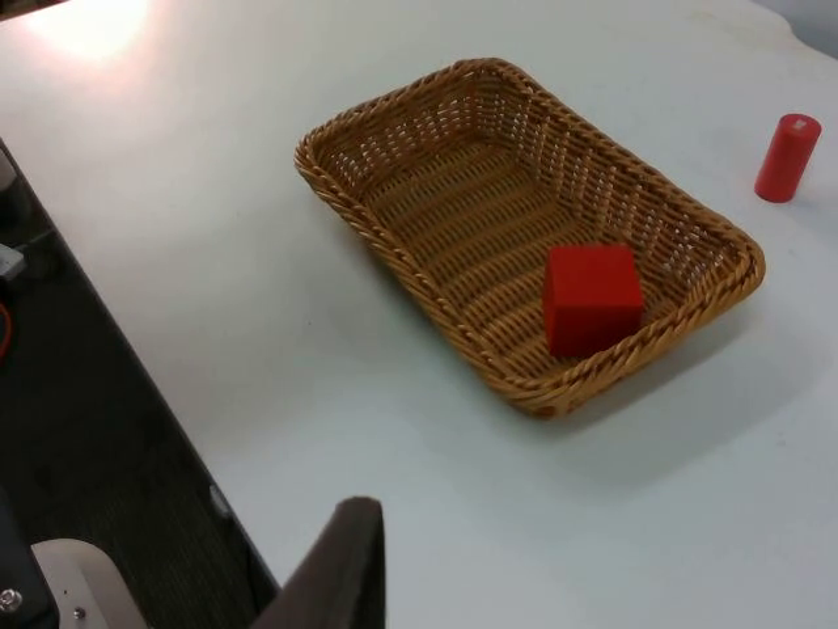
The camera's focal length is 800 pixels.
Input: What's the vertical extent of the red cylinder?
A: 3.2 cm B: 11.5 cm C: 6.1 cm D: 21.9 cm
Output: C
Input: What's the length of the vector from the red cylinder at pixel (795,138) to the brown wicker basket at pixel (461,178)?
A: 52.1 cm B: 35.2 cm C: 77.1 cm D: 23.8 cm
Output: D
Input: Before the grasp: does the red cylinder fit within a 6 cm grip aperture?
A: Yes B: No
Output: A
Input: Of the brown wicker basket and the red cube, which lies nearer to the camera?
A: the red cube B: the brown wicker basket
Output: A
